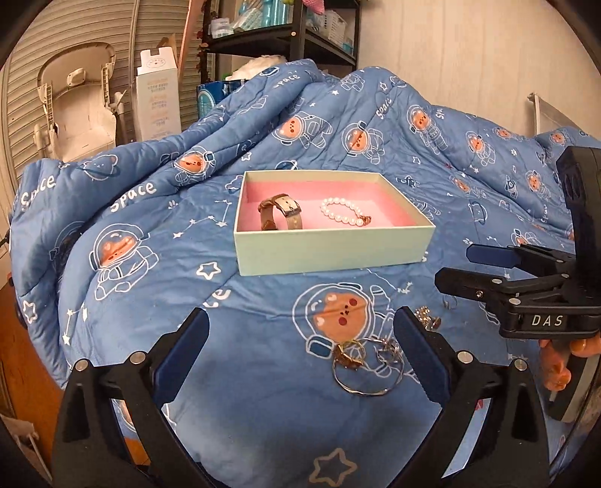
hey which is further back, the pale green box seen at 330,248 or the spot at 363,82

spot at 363,82

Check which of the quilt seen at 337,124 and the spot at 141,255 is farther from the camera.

quilt seen at 337,124

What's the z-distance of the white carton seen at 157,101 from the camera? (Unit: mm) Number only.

422

